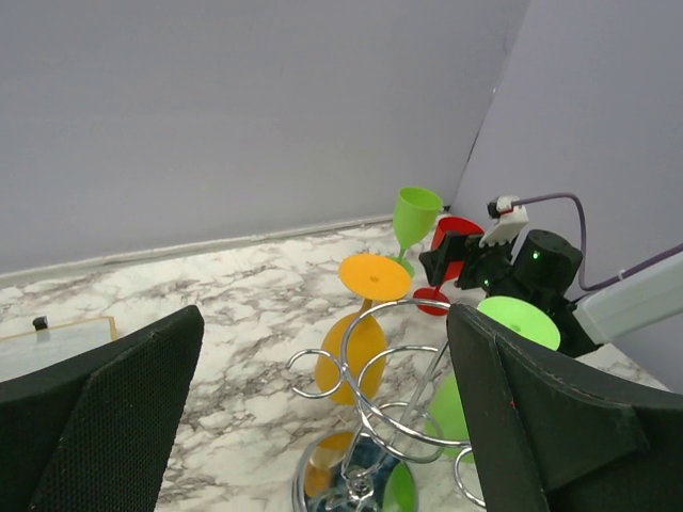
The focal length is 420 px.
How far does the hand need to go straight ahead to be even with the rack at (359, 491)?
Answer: 19mm
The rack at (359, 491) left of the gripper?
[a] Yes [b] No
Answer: [b] No
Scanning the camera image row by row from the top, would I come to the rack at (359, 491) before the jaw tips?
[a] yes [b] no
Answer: [b] no
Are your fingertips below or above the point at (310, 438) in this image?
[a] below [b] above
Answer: [b] above
